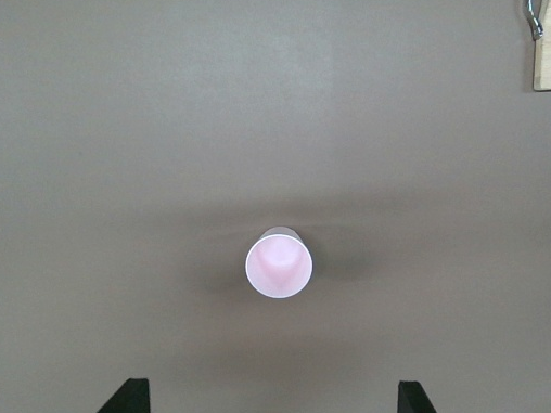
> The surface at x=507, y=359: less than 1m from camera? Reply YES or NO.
YES.
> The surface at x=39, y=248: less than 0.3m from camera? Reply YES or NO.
NO.
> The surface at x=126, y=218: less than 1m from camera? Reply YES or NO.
YES.
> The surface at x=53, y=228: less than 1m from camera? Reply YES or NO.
YES.
